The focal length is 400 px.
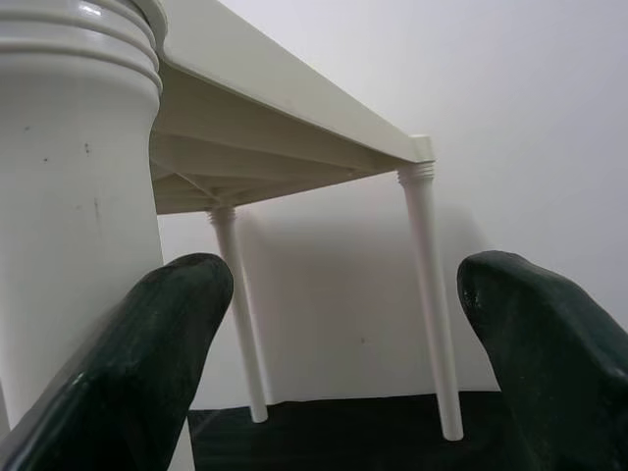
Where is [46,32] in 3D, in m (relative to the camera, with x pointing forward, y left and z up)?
(0.067, 0.045, 0.033)

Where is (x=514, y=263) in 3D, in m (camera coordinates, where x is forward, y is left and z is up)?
(0.082, -0.042, -0.008)

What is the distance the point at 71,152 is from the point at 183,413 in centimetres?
5.3

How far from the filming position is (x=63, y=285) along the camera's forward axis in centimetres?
7.1

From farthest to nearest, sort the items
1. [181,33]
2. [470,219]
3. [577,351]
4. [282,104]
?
[470,219] → [282,104] → [181,33] → [577,351]

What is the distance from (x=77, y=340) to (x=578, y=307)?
8.7cm

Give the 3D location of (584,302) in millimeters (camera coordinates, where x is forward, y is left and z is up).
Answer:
(67, -46, -13)

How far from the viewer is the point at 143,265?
0.265 ft

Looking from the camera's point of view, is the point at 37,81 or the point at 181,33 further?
the point at 181,33

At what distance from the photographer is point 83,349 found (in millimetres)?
63

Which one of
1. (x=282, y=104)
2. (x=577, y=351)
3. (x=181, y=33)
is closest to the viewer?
(x=577, y=351)

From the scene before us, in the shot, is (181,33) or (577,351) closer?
(577,351)

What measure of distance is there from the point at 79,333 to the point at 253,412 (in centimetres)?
55.6

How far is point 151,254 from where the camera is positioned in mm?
84

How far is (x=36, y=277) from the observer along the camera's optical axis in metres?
0.071

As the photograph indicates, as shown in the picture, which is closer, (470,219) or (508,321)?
(508,321)

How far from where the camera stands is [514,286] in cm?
7.7

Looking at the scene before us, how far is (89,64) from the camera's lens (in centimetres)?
7.1

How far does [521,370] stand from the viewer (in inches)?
2.98

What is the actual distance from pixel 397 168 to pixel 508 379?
261mm

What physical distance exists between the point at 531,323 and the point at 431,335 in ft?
1.151

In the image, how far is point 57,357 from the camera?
0.070 metres
